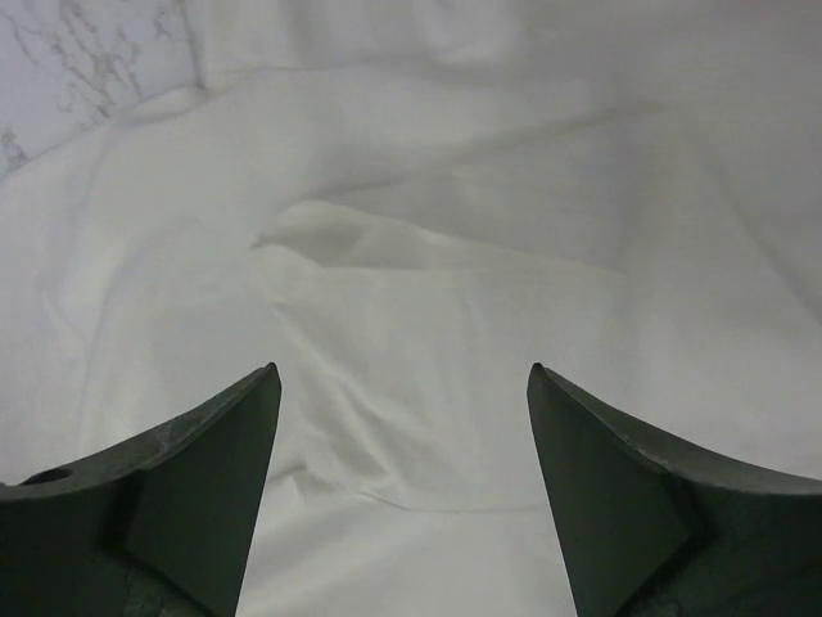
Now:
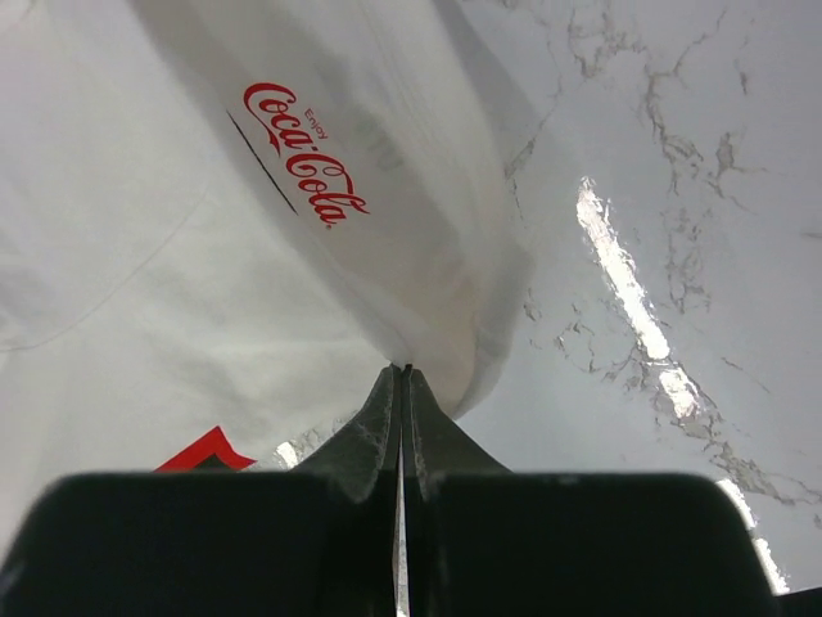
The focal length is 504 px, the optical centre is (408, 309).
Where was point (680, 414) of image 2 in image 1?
out of view
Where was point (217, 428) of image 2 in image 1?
out of view
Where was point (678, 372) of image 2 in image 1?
out of view
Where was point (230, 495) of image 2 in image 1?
on the gripper
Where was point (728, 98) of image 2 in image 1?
out of view
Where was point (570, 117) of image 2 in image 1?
out of view
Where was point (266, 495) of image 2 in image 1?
on the gripper
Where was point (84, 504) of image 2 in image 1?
on the gripper
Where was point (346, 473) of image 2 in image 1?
on the gripper
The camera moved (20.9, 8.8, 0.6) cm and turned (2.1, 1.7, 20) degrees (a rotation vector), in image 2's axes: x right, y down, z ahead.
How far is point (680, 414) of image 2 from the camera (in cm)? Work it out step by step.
In image 1: out of view, so can't triangulate
Depth ≈ 18.9 cm
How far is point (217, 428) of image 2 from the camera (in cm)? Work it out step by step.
In image 1: out of view, so can't triangulate
Depth ≈ 22.1 cm
